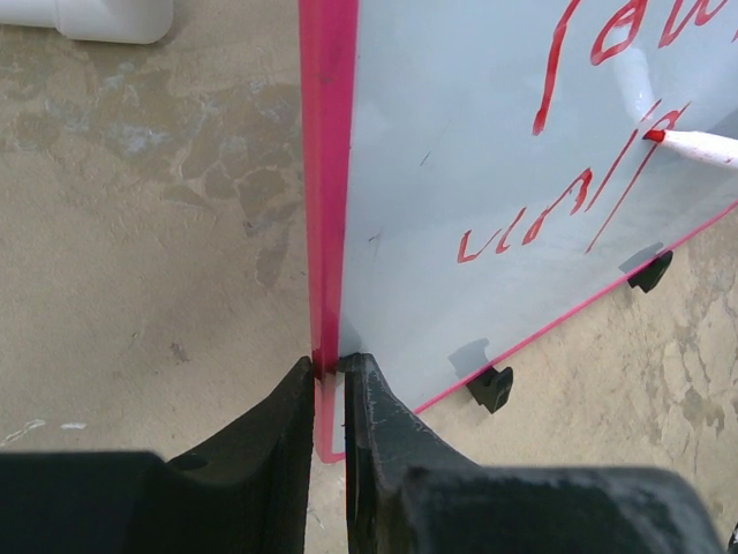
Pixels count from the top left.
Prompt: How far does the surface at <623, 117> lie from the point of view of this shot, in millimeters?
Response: 129 mm.

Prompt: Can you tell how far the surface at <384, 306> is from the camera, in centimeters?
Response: 12.8 cm.

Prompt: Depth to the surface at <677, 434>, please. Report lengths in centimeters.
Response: 35.6 cm.

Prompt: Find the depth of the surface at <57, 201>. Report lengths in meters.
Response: 0.227 m.

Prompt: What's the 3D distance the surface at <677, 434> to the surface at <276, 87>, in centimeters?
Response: 36.2 cm.

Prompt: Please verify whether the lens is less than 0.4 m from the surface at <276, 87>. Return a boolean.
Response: True

